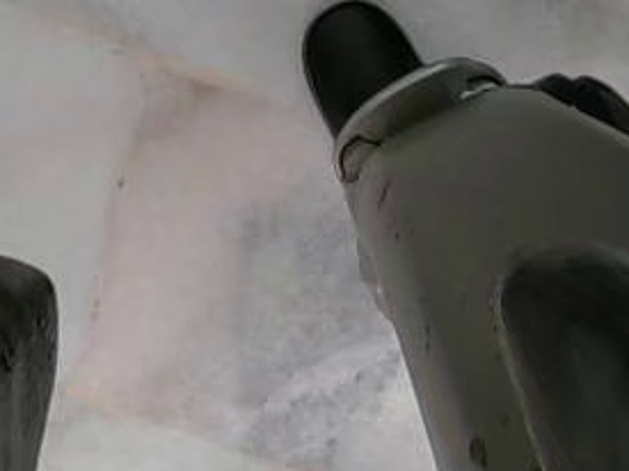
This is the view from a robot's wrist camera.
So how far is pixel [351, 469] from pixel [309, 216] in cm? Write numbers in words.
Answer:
Nineteen centimetres
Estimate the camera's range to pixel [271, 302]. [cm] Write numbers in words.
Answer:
Sixty-three centimetres
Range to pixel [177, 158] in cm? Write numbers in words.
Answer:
Sixty centimetres
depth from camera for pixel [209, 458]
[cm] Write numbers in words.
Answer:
Sixty-six centimetres
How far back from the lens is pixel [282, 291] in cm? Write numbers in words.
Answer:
Sixty-three centimetres
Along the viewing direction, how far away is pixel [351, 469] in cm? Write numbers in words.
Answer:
Sixty-seven centimetres
